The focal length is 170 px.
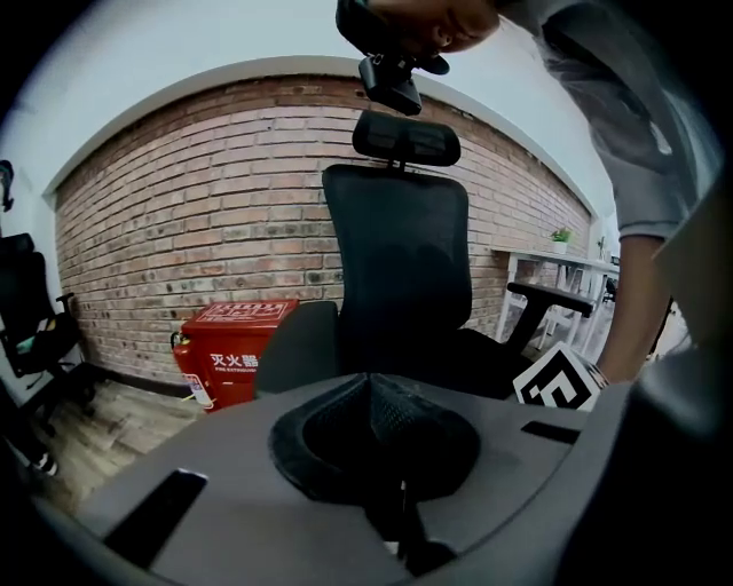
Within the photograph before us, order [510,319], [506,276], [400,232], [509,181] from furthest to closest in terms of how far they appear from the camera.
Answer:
[510,319] > [506,276] > [509,181] > [400,232]

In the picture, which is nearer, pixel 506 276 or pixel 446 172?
pixel 446 172

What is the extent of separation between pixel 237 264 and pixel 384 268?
59.0 centimetres

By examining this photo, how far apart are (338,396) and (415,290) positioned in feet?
1.477

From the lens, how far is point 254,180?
51.2 centimetres

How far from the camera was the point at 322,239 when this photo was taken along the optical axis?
2.034 feet

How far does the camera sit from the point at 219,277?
602 millimetres

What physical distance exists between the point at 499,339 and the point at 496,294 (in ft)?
1.136

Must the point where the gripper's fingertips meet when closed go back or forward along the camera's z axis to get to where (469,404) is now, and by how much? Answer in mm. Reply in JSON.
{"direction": "back", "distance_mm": 48}

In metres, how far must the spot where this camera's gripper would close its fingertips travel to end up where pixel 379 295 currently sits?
0.378

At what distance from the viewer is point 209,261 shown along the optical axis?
1.886 ft

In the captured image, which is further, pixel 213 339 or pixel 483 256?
pixel 483 256

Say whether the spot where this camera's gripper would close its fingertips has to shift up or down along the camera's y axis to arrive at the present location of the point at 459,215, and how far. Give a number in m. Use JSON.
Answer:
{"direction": "up", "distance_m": 0.296}

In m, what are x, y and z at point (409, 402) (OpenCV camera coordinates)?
(0.020, 0.054, 0.072)

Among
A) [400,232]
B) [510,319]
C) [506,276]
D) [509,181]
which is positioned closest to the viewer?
[400,232]

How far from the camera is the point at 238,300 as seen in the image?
0.644 m

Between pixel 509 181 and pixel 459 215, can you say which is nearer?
pixel 459 215

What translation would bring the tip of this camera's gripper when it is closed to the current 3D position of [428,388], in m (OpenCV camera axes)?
(0.024, -0.001, -0.029)

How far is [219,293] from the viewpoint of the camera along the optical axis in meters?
0.621

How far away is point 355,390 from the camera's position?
9.2 cm

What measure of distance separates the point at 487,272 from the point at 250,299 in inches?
43.87

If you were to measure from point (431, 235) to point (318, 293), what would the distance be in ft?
1.544

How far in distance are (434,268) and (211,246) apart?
0.863 metres

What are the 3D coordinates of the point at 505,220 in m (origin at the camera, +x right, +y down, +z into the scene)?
(0.686, -0.349, 0.688)

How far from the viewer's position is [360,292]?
0.480m

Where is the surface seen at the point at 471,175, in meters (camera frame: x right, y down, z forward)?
(0.452, -0.501, 0.603)

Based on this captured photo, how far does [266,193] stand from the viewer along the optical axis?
0.537m
